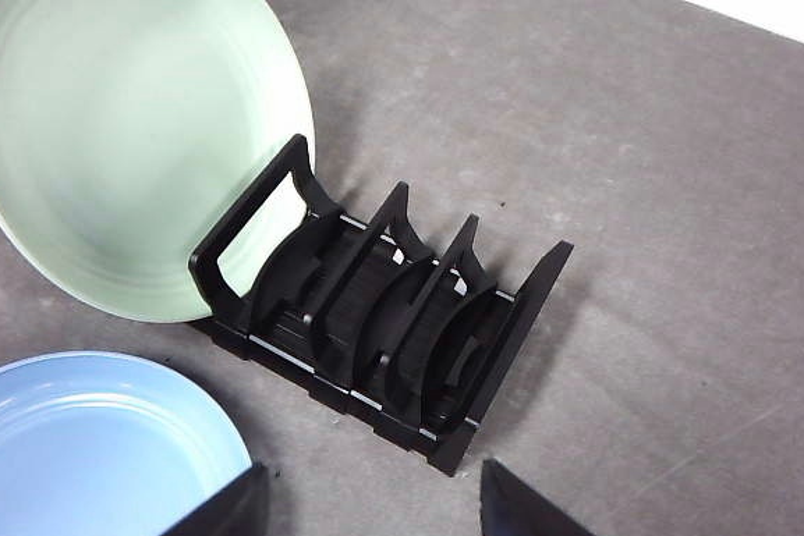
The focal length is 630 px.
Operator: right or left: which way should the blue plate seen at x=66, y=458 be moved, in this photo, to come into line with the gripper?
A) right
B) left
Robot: A
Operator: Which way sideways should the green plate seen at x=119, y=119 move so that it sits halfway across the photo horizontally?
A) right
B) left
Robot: A
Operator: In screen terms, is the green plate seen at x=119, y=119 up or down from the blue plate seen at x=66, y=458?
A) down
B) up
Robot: B
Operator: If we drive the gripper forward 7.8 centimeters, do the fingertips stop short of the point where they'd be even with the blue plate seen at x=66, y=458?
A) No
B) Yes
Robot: B
